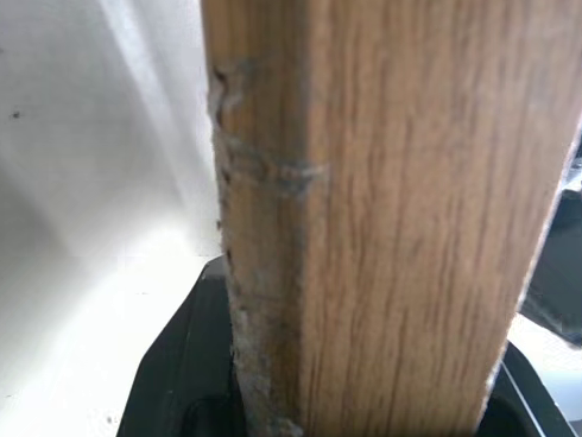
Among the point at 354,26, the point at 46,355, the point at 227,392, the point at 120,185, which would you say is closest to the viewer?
the point at 354,26

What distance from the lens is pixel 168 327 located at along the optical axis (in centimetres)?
6.9

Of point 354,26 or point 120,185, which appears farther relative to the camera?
point 120,185

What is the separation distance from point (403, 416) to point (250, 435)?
0.02 m

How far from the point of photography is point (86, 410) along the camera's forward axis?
136 millimetres

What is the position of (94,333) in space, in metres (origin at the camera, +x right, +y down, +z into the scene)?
(-0.062, 0.036, 0.144)

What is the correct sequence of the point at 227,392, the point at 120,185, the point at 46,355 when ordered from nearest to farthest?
the point at 227,392
the point at 46,355
the point at 120,185

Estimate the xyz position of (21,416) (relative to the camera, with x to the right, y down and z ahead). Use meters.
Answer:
(-0.071, 0.052, 0.117)

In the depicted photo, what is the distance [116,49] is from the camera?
0.574 ft

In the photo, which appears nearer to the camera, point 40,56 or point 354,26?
point 354,26

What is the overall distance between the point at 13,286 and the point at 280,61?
0.379 feet

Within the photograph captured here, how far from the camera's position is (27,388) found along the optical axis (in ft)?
0.39

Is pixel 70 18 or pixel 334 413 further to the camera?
pixel 70 18

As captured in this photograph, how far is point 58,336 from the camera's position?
5.18 inches

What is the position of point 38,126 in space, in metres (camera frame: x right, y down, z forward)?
(-0.075, -0.027, 0.137)

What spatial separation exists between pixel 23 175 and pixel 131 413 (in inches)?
3.87

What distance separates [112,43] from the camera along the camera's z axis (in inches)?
6.80

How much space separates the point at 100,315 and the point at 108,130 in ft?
0.21

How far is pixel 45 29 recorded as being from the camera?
0.14m

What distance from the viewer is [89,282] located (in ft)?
0.48

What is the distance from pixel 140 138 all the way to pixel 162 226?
35mm

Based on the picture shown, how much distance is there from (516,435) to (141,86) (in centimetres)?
17.4

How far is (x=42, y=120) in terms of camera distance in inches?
5.47
